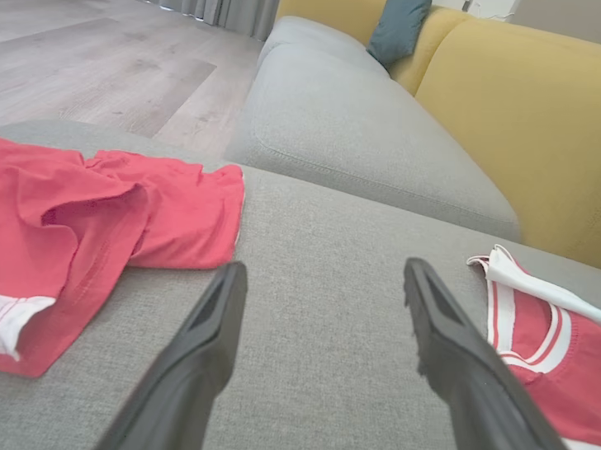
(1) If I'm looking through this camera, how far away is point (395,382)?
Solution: Point (395,382) sits about 248 mm away.
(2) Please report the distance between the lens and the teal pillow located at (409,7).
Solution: Estimated at 1731 mm.
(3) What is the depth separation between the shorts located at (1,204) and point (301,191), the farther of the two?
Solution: Depth difference is 212 mm.
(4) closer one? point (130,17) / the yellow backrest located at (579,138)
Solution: It's the yellow backrest located at (579,138).
